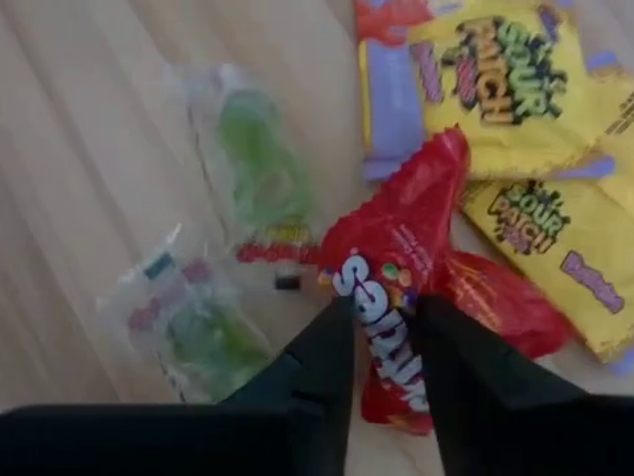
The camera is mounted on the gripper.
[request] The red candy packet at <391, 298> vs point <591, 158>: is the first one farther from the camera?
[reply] No
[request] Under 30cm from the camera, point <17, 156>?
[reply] Yes
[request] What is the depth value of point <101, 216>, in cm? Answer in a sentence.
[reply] The depth of point <101, 216> is 13cm.
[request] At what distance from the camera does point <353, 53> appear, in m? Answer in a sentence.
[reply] Point <353, 53> has a depth from the camera of 0.14m.
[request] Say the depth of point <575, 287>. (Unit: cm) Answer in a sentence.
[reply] The distance from the camera to point <575, 287> is 13cm.
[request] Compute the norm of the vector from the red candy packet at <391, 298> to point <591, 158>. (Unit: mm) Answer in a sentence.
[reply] The estimated distance from point <591, 158> to the red candy packet at <391, 298> is 83mm.
